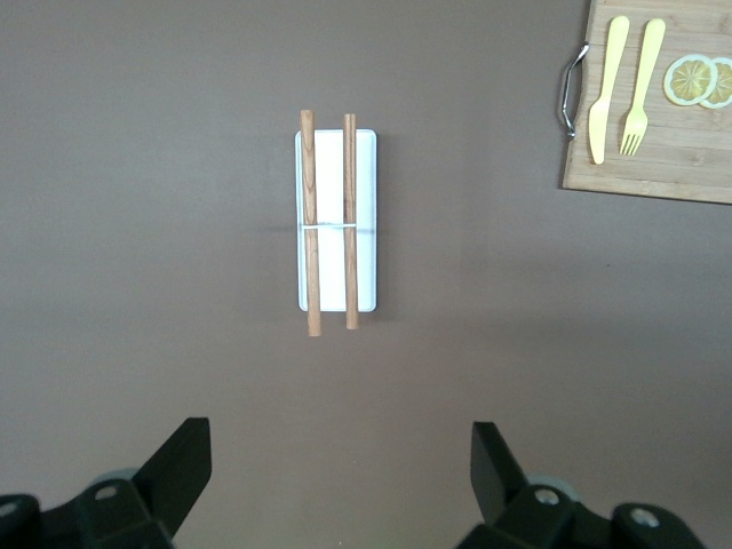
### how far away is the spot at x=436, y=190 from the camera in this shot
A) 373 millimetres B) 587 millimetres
B

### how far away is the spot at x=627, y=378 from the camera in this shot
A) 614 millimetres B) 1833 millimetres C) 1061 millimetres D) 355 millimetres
A

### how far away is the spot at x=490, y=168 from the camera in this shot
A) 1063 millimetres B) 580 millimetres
B

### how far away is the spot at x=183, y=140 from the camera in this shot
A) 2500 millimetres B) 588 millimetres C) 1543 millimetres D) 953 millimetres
B

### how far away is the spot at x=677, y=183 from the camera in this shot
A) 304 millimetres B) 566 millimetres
B

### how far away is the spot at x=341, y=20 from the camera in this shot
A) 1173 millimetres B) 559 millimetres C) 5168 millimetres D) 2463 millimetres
B

